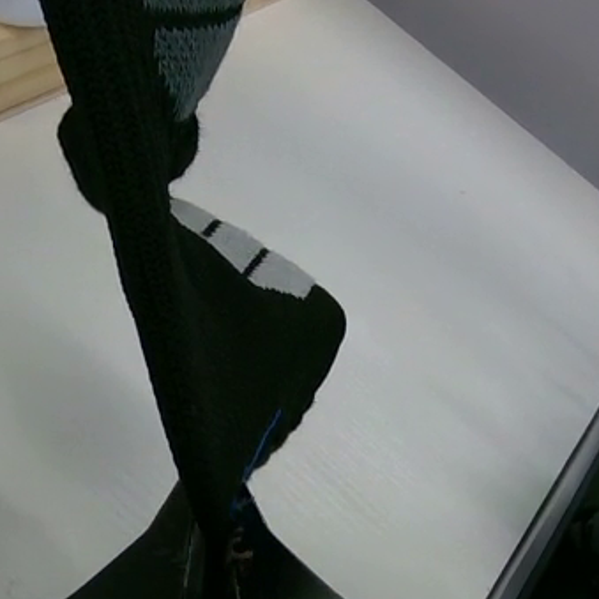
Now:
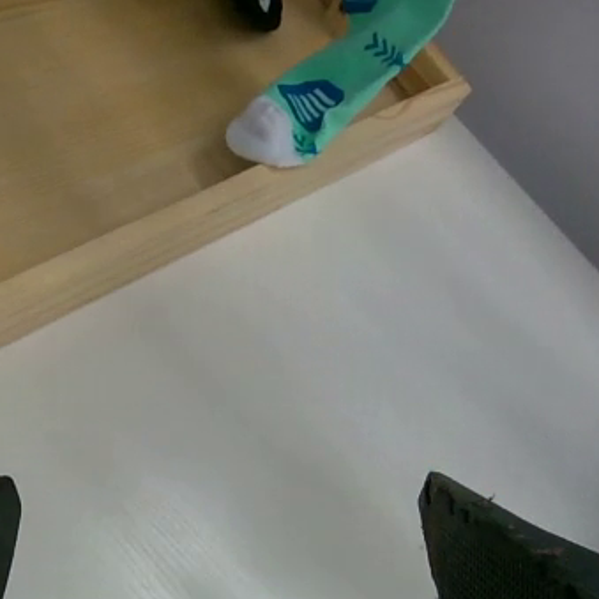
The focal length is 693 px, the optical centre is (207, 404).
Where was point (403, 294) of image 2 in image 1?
[264, 169]
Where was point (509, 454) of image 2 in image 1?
[419, 353]
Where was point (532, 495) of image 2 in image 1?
[454, 402]
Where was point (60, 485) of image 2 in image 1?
out of view
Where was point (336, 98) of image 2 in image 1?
out of view
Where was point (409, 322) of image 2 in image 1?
[271, 202]
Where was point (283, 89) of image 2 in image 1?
out of view
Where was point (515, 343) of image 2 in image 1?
[421, 219]
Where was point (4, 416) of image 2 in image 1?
out of view
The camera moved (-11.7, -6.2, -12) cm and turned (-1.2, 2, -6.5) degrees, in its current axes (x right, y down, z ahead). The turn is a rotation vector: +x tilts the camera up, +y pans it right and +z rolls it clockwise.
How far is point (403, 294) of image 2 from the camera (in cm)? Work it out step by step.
Same point in image 1: (264, 169)
Lens distortion: small
Without the rotation = (264, 169) rotated by (1.2, -2, 6.5) degrees = (267, 160)
Disparity in x = 267 − 403 = -136 px
Pixels from centre = 267 − 207 = 60 px
Depth = (focal length × move right − pixels from centre × move ahead) ÷ disparity = (693 × (-11.7) − 60 × (-12)) ÷ (-136) = (-8108.1 − (-720)) ÷ (-136) = -7388.1 ÷ (-136) = 54.3 cm
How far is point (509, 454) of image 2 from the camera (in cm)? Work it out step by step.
Same point in image 1: (419, 353)
Lens distortion: small
Without the rotation = (419, 353) rotated by (1.2, -2, 6.5) degrees = (398, 362)
Disparity in x = 398 − 509 = -111 px
Pixels from centre = 398 − 207 = 191 px
Depth = (focal length × move right − pixels from centre × move ahead) ÷ disparity = (693 × (-11.7) − 191 × (-12)) ÷ (-111) = (-8108.1 − (-2292)) ÷ (-111) = -5816.1 ÷ (-111) = 52.4 cm
